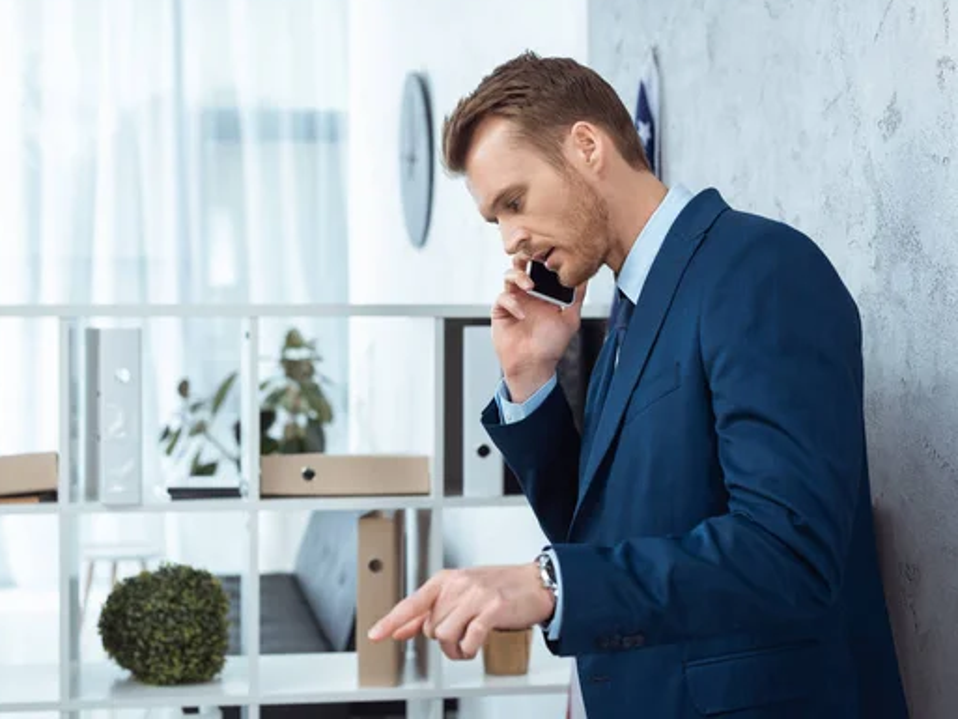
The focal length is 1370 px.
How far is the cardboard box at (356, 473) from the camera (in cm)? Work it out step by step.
Edges: (260, 475), (430, 475)
Actual size ≈ 35.4 cm
Size in pixels = 430 − 260 = 170 px
Distance = focal length × actual size / size in pixels = 1370 × 35.4 / 170 = 285.3 cm
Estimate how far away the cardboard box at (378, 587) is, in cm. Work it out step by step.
Edges: (381, 511), (380, 687)
Actual size ≈ 36.6 cm
Size in pixels = √((381 − 380)² + (687 − 511)²) = 176 px
Distance = focal length × actual size / size in pixels = 1370 × 36.6 / 176 = 284.9 cm
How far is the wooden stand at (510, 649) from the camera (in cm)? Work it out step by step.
Edges: (482, 652), (530, 652)
Actual size ≈ 10.4 cm
Size in pixels = 530 − 482 = 48 px
Distance = focal length × actual size / size in pixels = 1370 × 10.4 / 48 = 296.8 cm
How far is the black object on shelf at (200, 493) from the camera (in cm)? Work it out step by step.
Edges: (166, 493), (241, 493)
Actual size ≈ 15.8 cm
Size in pixels = 241 − 166 = 75 px
Distance = focal length × actual size / size in pixels = 1370 × 15.8 / 75 = 288.6 cm
